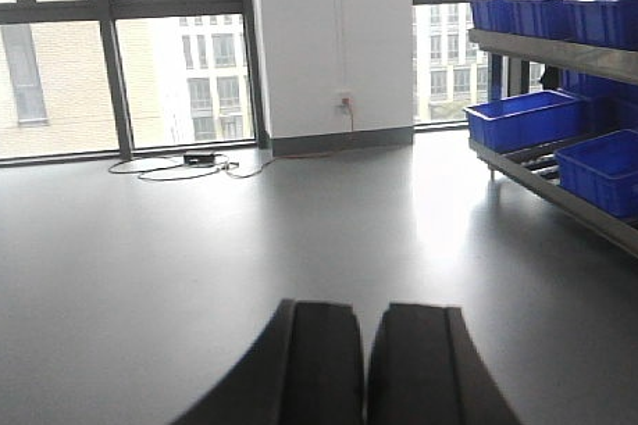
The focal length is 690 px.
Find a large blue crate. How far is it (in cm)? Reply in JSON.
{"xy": [535, 118], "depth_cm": 290.1}
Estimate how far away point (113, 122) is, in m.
3.840
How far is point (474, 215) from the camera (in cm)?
279.1
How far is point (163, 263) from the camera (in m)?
2.443
